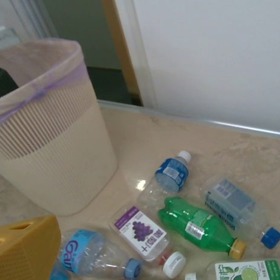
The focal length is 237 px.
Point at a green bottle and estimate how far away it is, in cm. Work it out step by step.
Pixel: (199, 225)
Edge pixels: (165, 204), (242, 254)
Apparent span = √((242 − 165)² + (254 − 204)²) = 92 px
Real span ≈ 15.4 cm
Depth = focal length × real span / apparent span = 237 × 15.4 / 92 = 39.7 cm
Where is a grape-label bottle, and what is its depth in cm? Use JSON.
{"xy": [142, 234], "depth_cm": 41.9}
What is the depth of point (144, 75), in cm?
80.5
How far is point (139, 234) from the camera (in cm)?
42.0
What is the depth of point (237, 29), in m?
0.561
